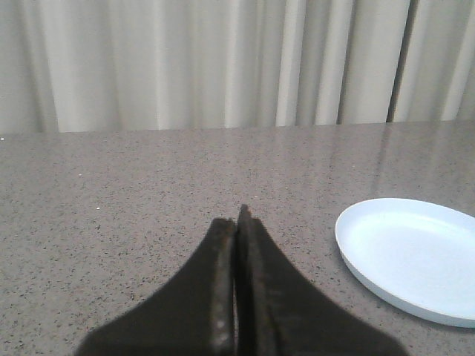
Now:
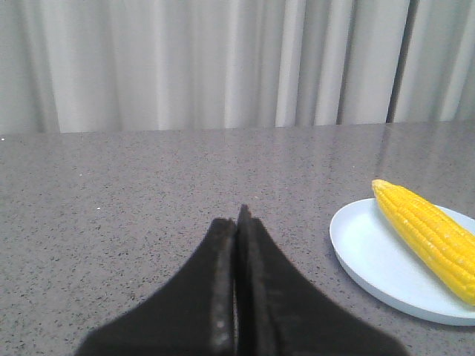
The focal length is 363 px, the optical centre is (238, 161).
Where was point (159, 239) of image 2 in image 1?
[159, 238]
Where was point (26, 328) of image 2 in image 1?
[25, 329]
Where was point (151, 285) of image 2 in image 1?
[151, 285]
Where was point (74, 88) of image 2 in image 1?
[74, 88]
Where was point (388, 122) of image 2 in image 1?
[388, 121]
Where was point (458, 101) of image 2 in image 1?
[458, 101]
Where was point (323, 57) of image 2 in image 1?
[324, 57]
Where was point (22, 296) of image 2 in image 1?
[22, 296]
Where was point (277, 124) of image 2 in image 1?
[278, 124]
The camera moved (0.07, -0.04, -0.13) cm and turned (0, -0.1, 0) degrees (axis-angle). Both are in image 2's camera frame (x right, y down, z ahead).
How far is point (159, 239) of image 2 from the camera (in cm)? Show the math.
Match in image 1: (159, 238)
Lens distortion: small
Corrected for the turn = (159, 238) rotated by (0, 0.1, 0) degrees = (160, 238)
Disparity in x = 160 − 159 = 1 px, too small to triangulate
Depth by eye ≈ 39.9 cm
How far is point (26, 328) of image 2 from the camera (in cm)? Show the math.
Match in image 1: (25, 329)
Lens distortion: small
Corrected for the turn = (25, 329) rotated by (0, 0.1, 0) degrees = (26, 329)
Disparity in y = 329 − 328 = 1 px, too small to triangulate
Depth by eye ≈ 29.1 cm
